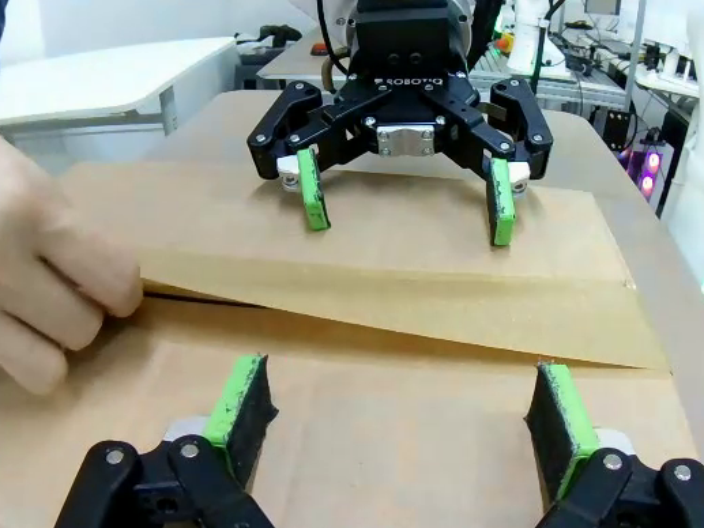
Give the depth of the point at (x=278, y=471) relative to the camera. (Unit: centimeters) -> 13.0 centimeters
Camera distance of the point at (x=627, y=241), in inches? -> 16.4 inches
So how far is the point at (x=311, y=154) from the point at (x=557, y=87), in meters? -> 1.439 meters
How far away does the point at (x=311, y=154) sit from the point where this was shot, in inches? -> 9.3 inches
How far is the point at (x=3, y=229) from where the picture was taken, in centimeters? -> 12.7 centimeters
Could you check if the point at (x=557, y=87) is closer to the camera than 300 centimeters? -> Yes
